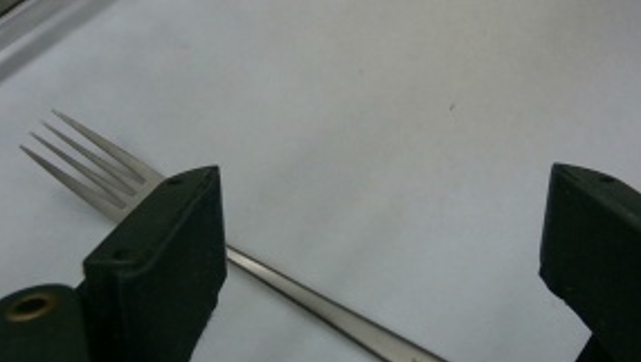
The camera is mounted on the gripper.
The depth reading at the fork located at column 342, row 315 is 0.182 m.
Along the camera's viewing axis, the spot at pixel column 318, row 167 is 0.201 m out.
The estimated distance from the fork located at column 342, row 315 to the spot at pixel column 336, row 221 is 0.036 m.
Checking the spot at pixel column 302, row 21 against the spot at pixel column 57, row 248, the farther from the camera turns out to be the spot at pixel column 302, row 21.
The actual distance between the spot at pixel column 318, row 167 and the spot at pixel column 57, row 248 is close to 0.101 m.
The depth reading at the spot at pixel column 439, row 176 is 0.205 m.
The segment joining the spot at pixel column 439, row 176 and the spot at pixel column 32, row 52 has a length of 0.176 m.
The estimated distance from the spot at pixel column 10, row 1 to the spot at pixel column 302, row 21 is 0.120 m.
